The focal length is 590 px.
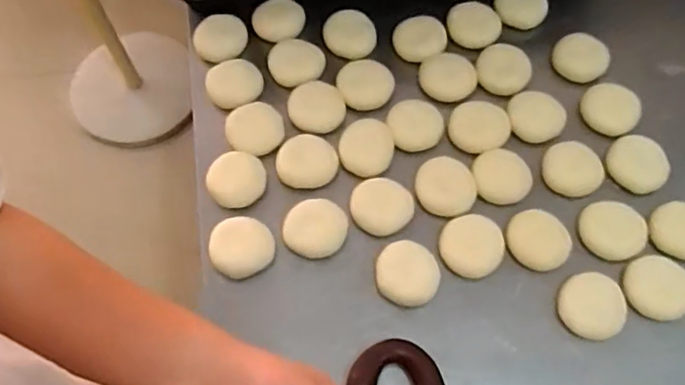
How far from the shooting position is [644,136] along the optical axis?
66.1 centimetres

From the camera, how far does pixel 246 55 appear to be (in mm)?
722

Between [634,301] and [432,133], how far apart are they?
27.1cm

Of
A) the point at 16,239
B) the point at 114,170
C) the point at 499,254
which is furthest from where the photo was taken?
the point at 114,170

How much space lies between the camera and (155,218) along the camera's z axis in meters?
1.67

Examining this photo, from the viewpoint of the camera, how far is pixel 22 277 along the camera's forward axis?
360mm

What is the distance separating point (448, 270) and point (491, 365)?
0.330 ft

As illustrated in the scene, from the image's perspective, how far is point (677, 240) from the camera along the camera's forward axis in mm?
624

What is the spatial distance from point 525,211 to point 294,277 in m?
0.25

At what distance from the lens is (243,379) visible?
0.38 metres

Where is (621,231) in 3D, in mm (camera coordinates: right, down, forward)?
(287, 41, 612)

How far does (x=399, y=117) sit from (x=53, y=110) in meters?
1.41

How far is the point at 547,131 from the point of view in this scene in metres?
0.68

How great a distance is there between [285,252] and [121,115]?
1194 mm

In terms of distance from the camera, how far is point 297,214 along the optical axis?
0.63 m

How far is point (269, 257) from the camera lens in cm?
61.8

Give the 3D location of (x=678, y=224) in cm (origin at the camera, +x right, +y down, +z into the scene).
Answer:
(35.4, 3.4, 62.7)

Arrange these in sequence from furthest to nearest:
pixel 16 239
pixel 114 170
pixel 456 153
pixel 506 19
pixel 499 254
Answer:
pixel 114 170
pixel 506 19
pixel 456 153
pixel 499 254
pixel 16 239

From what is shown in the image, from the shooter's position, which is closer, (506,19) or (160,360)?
(160,360)

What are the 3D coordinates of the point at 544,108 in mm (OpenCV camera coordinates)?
(234, -97, 690)

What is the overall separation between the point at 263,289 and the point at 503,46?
405 millimetres

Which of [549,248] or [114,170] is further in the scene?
[114,170]

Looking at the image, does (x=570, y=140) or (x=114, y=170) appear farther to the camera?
(x=114, y=170)
